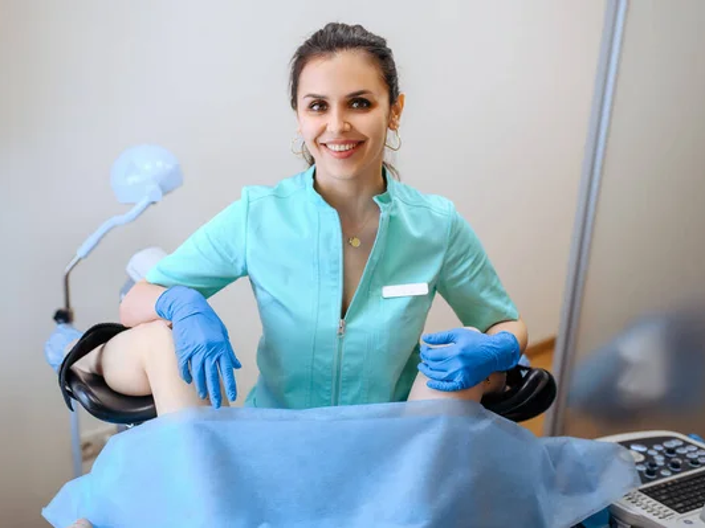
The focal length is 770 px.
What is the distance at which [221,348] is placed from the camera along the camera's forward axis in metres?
1.08

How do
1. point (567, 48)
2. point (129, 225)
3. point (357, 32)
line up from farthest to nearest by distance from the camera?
point (567, 48) → point (129, 225) → point (357, 32)

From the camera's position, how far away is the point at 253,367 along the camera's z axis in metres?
2.31

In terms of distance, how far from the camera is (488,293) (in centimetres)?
137

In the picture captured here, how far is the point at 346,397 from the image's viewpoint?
129 centimetres

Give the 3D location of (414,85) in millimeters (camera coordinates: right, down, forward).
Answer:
(198, -575, 2483)

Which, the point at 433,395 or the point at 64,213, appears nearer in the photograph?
the point at 433,395

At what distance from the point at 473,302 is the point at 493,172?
1608 millimetres

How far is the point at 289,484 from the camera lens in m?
1.04

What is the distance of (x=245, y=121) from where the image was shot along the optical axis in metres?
2.04

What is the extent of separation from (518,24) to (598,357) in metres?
1.39

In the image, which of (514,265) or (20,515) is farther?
(514,265)

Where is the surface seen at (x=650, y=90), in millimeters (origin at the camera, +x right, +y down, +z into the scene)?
(657, -384, 1716)

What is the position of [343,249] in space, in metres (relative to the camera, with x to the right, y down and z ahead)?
(-0.01, -0.02, 1.30)

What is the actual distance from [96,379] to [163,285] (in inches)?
8.0

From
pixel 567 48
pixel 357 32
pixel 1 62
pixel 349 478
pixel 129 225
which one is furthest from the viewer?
pixel 567 48

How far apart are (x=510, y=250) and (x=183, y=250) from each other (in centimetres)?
204

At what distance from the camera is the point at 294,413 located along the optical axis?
1.07 meters

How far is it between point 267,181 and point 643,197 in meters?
0.98

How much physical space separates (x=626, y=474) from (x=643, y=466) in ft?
0.73

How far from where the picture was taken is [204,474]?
1.00 m

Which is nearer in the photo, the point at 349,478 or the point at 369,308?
the point at 349,478

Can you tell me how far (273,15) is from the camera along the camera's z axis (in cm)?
202
